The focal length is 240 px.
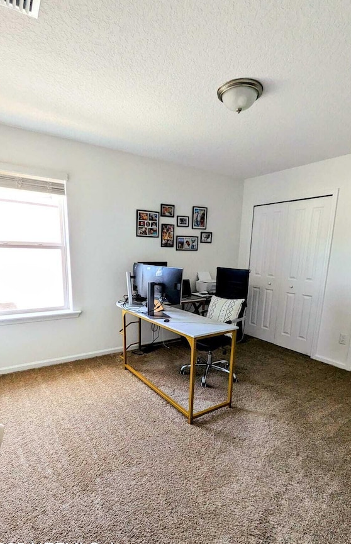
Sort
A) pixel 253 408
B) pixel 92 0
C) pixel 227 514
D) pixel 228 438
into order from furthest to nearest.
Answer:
1. pixel 253 408
2. pixel 228 438
3. pixel 227 514
4. pixel 92 0

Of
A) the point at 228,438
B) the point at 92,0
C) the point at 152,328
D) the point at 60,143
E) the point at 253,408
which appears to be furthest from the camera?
the point at 152,328

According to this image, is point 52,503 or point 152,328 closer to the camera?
point 52,503

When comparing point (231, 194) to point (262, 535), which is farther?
point (231, 194)

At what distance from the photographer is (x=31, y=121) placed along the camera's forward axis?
2197 mm

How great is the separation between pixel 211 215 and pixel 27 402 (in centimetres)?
319

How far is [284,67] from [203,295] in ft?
8.40

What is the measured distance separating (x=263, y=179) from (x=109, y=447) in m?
3.79

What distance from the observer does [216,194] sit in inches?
146

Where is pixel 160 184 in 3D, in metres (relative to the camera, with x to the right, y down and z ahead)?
(-0.20, -1.21, 3.20)

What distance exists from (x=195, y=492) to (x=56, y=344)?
82.4 inches

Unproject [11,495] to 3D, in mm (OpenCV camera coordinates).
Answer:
(-919, 1243, 1348)

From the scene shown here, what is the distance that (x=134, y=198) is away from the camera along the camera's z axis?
304 cm

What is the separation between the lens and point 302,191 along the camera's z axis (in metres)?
3.19

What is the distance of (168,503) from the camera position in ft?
4.38

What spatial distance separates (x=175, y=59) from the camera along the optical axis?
1.37 metres

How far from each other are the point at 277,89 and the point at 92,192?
6.78 feet

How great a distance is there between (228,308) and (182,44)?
2.22 m

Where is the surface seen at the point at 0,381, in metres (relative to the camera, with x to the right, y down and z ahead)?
(-1.78, 1.10, 2.41)

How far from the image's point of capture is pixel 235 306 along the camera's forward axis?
8.56 ft

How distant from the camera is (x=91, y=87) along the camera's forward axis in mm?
1651

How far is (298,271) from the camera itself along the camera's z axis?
130 inches

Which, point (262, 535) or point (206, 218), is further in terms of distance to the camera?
point (206, 218)
